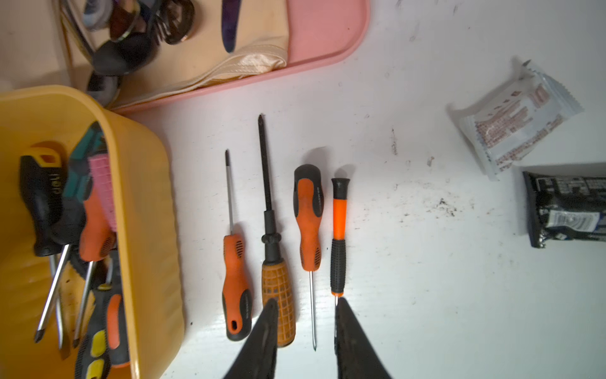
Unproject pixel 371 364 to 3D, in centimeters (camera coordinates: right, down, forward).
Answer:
(1.9, 4.7, 6.0)

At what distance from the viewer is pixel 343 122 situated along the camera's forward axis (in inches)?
7.38

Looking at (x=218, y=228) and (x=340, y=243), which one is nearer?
(x=340, y=243)

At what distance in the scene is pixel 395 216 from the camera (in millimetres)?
185

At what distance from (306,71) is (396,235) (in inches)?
6.15

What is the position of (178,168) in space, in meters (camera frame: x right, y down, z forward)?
(-0.121, -0.017, 0.206)

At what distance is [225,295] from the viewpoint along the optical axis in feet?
0.595

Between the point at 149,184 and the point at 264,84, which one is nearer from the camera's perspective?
the point at 149,184

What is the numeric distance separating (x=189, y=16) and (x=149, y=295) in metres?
0.215

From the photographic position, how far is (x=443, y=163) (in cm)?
18.0

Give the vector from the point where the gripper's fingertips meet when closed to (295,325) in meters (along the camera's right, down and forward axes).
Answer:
(-0.007, 0.061, 0.090)

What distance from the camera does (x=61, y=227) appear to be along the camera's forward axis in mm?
187

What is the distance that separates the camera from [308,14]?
18.4 cm

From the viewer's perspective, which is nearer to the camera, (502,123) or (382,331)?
(502,123)

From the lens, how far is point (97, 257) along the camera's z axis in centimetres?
18.7

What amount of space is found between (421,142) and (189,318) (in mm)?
265

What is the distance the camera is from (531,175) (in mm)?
165

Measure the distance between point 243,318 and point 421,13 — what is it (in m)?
0.283

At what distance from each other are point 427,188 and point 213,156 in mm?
195

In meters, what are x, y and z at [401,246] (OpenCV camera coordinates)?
(0.085, 0.048, 0.185)

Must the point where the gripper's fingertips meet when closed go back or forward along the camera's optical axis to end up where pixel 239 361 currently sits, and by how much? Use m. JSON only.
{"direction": "back", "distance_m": 0.032}

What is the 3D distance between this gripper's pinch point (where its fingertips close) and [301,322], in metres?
0.122

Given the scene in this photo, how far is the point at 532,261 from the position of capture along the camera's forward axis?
17.4 cm

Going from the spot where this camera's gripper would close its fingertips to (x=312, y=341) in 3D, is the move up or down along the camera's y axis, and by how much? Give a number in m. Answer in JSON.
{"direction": "down", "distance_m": 0.083}

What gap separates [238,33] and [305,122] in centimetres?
9.4
